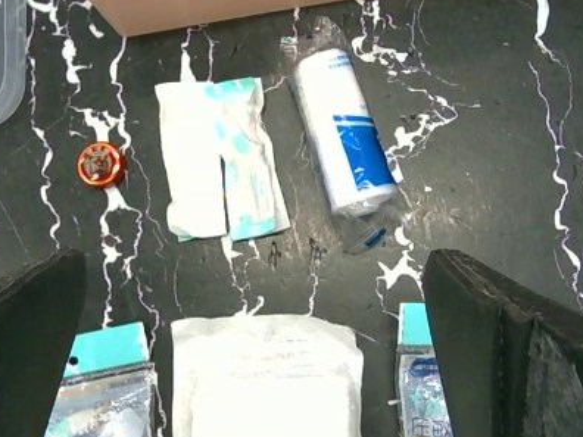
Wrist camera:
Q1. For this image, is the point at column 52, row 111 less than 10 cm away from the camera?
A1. No

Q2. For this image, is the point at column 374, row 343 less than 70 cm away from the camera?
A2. Yes

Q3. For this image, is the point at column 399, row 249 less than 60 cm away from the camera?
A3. Yes

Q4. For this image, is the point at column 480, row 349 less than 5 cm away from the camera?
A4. No

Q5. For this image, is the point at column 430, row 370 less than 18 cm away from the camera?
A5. No

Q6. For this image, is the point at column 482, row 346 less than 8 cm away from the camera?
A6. No

